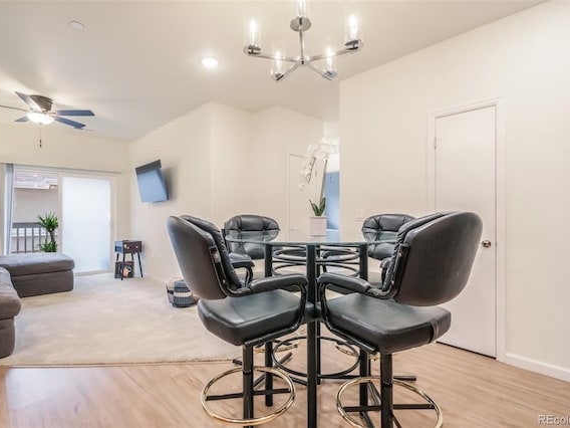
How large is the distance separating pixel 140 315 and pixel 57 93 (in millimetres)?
3053

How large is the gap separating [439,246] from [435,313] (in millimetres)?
438

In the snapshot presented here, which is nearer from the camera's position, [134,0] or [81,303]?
[134,0]

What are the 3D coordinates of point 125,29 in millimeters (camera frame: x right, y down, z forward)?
(-1372, -1585, 2452)

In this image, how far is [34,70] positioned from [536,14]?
15.5ft

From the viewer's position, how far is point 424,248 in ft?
3.44

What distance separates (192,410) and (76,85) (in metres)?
3.81

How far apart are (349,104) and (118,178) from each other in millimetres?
5258

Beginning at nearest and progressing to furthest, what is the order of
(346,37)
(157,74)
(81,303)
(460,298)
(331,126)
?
(346,37), (460,298), (157,74), (81,303), (331,126)

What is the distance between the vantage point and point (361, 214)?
3.19 meters

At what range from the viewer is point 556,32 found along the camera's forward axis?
2109 millimetres

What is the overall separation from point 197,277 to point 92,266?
594cm

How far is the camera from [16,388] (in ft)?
6.38

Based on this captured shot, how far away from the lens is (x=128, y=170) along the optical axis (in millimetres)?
6297

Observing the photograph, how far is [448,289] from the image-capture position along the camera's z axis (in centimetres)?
112

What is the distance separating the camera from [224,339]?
124 centimetres

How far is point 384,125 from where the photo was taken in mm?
3034

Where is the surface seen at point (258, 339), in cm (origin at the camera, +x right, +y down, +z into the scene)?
(-12, 54, 124)

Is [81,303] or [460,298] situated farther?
[81,303]

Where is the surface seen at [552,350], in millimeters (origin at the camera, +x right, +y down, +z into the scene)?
(1947, 991, 2110)

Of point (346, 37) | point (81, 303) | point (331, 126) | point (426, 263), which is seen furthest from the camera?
point (331, 126)

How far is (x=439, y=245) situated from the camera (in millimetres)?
1047

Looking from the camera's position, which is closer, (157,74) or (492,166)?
(492,166)
